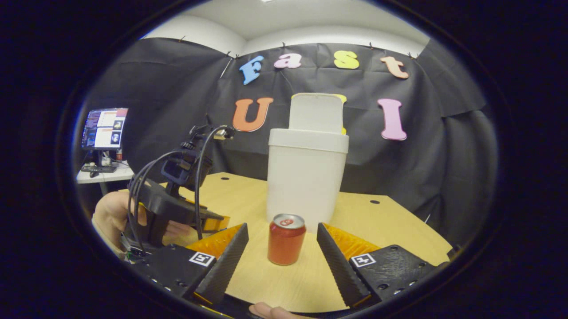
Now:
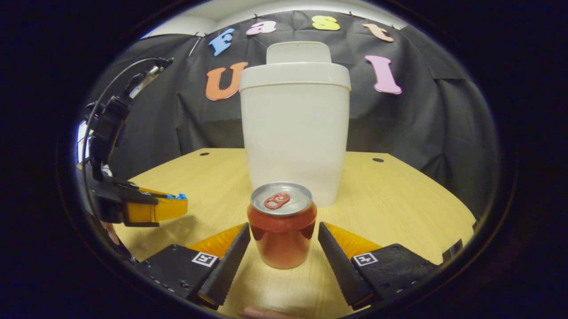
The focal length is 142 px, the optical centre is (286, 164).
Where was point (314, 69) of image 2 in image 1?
[323, 139]
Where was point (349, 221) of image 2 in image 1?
hidden
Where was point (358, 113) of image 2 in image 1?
[363, 160]
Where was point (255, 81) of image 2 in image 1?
[279, 142]
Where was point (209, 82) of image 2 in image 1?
[237, 112]
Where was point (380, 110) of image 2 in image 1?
[384, 156]
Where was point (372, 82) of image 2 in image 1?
[381, 129]
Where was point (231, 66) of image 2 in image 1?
[258, 100]
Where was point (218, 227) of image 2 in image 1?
hidden
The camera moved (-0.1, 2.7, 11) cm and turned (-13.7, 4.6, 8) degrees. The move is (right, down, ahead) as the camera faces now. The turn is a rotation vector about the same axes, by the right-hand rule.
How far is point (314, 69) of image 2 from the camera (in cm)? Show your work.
In image 1: (323, 139)
Lens distortion: too large to triangulate
Depth by eye ≈ 17.4 cm
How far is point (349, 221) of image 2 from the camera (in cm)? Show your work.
In image 1: hidden, so can't triangulate
Depth by eye ≈ 22.1 cm
